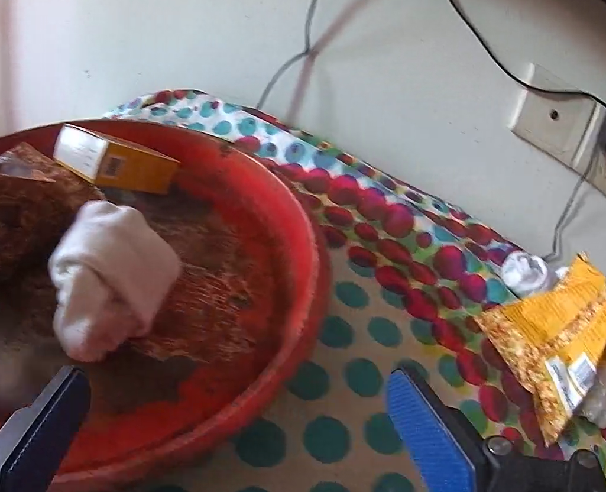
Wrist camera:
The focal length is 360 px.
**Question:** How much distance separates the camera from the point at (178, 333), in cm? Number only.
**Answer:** 18.4

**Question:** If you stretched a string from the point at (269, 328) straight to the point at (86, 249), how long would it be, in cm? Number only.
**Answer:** 10.9

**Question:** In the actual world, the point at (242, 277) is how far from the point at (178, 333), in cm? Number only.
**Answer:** 6.2

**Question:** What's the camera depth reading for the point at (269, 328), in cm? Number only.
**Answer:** 20.4

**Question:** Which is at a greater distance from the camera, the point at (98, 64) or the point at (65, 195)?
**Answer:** point at (98, 64)

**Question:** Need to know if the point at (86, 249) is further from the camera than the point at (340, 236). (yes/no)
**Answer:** No

